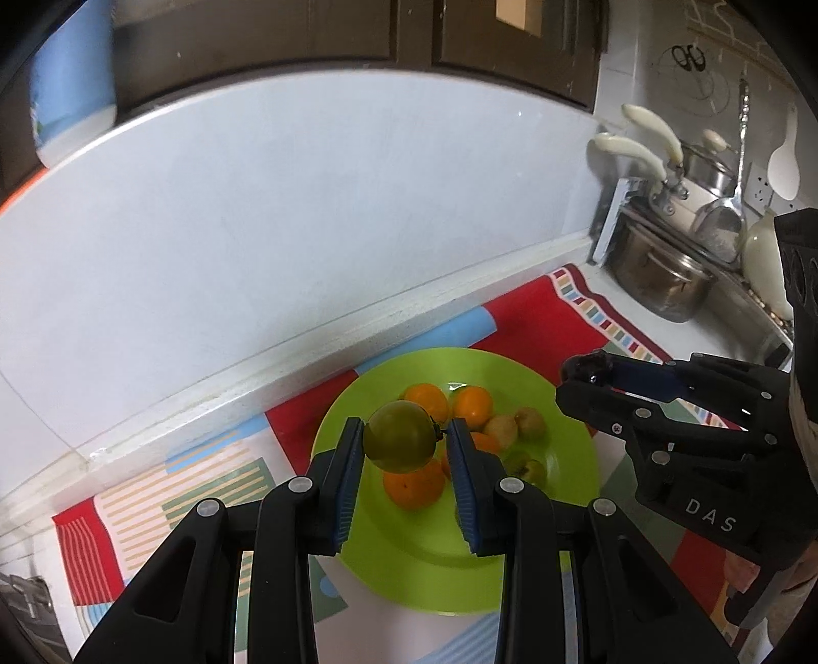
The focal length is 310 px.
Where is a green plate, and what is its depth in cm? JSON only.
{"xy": [415, 559], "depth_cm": 16.8}
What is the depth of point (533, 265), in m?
0.356
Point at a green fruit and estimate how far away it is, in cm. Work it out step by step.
Location: (399, 436)
Endpoints: (374, 464), (426, 413)
Span in the image = √((426 − 374)² + (464 − 413)²) = 73 px
Real span ≈ 2.6 cm
Depth = focal length × real span ÷ span in the image = 310 × 2.6 ÷ 73 = 11.0 cm
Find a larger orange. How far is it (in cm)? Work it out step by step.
Location: (473, 404)
Endpoints: (454, 393), (489, 417)
Span in the image = √((489 − 454)² + (417 − 393)²) = 42 px
Real span ≈ 3.3 cm
Depth = focal length × real span ÷ span in the image = 310 × 3.3 ÷ 42 = 24.4 cm
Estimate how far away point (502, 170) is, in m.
0.246
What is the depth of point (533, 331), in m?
0.325
